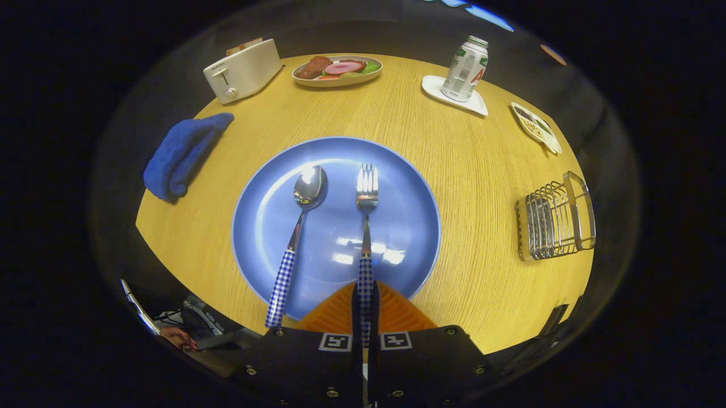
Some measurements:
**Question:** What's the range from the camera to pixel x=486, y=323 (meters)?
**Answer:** 0.174 meters.

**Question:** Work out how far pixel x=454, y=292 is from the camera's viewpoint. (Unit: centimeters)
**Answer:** 19.2 centimeters.

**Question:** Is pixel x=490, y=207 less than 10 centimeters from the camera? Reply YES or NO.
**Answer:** NO.

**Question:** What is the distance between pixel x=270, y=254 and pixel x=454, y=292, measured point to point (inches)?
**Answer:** 9.0 inches.

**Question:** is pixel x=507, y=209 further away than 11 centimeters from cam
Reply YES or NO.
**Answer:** YES.

